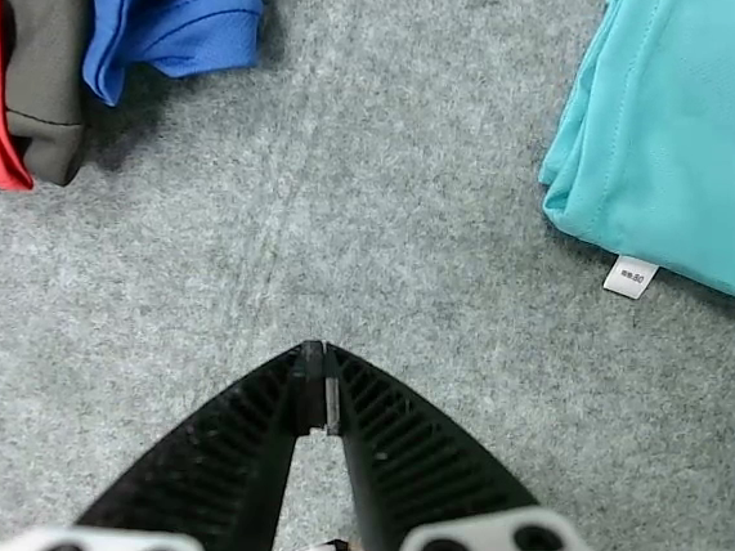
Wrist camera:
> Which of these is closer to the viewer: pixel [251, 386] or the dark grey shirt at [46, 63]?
Pixel [251, 386]
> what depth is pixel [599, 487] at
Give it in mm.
Approx. 232 mm
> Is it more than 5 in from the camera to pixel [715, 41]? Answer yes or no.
Yes
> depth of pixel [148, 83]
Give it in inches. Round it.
Approx. 8 in
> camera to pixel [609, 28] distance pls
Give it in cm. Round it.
Approx. 20 cm
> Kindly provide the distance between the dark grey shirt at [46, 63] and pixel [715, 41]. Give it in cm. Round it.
Approx. 22 cm
